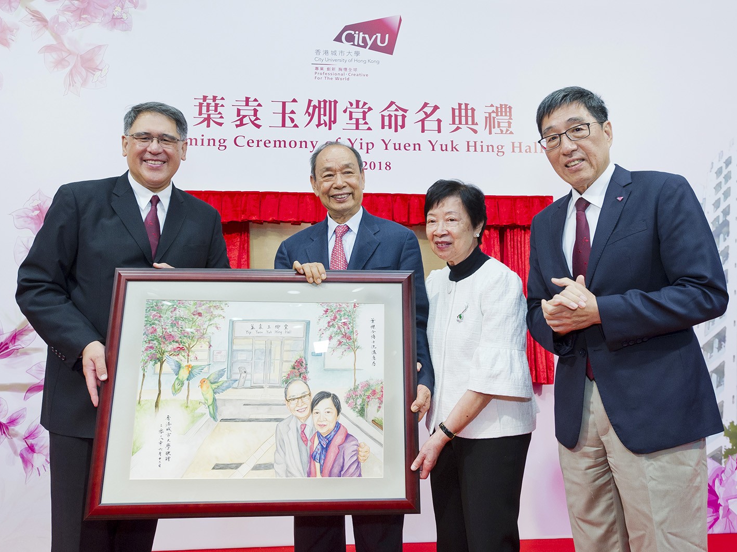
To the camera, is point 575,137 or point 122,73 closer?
point 575,137

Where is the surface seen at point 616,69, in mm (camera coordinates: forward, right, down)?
(3391, 1575, -1317)

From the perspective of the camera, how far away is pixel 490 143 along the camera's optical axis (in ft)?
10.7

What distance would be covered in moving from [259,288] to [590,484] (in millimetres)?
1172

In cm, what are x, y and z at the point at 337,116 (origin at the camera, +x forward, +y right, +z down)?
(319, -19, -96)

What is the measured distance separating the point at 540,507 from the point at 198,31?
3514 mm

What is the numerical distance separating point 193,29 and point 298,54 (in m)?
0.64

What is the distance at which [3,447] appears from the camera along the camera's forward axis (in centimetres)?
292

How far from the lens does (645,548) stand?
1.51m

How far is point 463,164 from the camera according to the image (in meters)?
3.25

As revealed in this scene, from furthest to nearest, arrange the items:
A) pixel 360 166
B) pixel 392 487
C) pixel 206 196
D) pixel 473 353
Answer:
pixel 206 196 → pixel 360 166 → pixel 473 353 → pixel 392 487

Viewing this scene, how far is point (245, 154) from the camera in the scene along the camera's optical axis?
123 inches

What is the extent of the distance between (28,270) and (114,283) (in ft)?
0.98

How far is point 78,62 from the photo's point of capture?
3.10 metres

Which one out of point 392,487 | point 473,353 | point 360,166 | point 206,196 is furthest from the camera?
point 206,196

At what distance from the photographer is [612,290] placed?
1582 millimetres

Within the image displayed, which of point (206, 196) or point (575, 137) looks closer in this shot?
point (575, 137)

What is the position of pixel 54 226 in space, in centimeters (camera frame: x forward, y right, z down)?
(155, -94, -15)

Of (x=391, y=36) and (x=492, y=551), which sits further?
(x=391, y=36)

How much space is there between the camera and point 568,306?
4.96 feet

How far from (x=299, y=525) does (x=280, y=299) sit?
2.65ft

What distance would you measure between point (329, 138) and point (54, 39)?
173 cm

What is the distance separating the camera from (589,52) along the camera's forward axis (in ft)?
11.1
